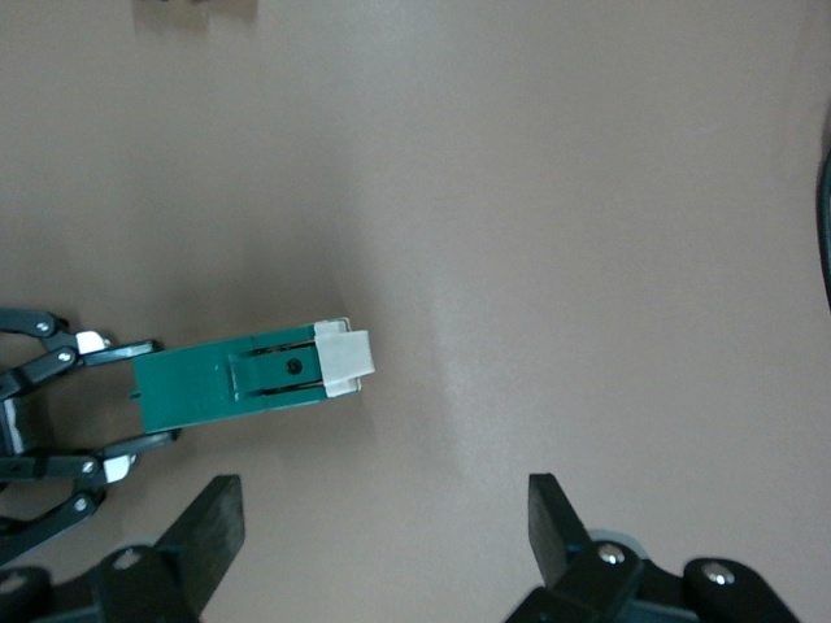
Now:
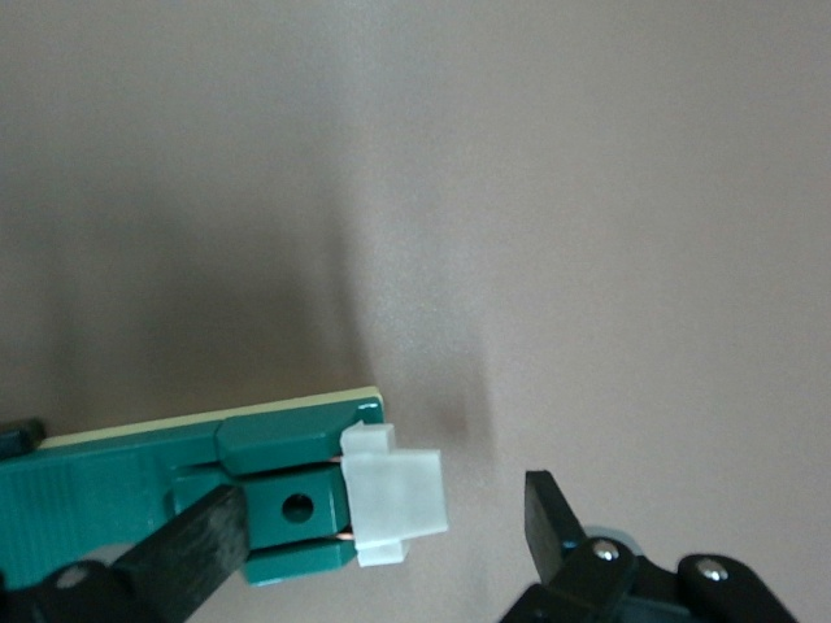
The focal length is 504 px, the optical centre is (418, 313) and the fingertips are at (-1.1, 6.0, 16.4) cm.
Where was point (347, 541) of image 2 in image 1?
[321, 385]
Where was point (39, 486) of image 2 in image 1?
[163, 365]
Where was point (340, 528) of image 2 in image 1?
[317, 378]
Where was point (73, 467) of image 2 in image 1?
[179, 355]
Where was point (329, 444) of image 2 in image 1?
[309, 332]
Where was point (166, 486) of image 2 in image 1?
[227, 364]
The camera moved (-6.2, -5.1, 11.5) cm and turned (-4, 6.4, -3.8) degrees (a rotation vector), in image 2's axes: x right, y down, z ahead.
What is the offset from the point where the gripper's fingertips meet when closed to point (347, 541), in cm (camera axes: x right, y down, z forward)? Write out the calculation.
Match in image 1: (321, 385)
Lens distortion: small
With the camera's turn undone = (321, 385) rotated by (4, -6.4, 3.8) degrees = (258, 342)
Disparity in y = 342 - 541 = -199 px
Pixels from centre = 342 - 313 = 29 px
Depth = (focal length × move down - pixels from centre × move ahead) / disparity = (504 × (-5.1) - 29 × 11.5) / (-199) = (-2570.4 - 333.5) / (-199) = -2903.9 / (-199) = 14.6 cm
Right of the camera = (x - centre x) × depth / focal length = (347 - 418) × 14.6 / 504 = -2.1 cm
Down from the camera = (y - centre y) × depth / focal length = (541 - 313) × 14.6 / 504 = 6.6 cm
Offset = (right, down, depth) - fingertips = (-2.1, 6.6, 14.6) - (-1.1, 6.0, 16.4) = (-1.0, 0.6, -1.8) cm
Would the fingertips close on that exact spot? yes
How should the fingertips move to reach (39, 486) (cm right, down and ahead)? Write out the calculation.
Match in image 1: (163, 365)
Lens distortion: small
With the camera's turn undone = (163, 365) rotated by (4, -6.4, 3.8) degrees = (87, 312)
Disparity in y = 312 - 486 = -174 px
Pixels from centre = 312 - 313 = -1 px
Depth = (focal length × move down - pixels from centre × move ahead) / disparity = (504 × (-5.1) - (-1) × 11.5) / (-174) = (-2570.4 - (-11.5)) / (-174) = -2558.9 / (-174) = 14.7 cm
Right of the camera ≈ -11.2 cm
Down from the camera ≈ 5.1 cm
Offset = (right, down, depth) - fingertips = (-11.2, 5.1, 14.7) - (-1.1, 6.0, 16.4) = (-10.1, -0.9, -1.7) cm
Would the fingertips close on that exact spot? no
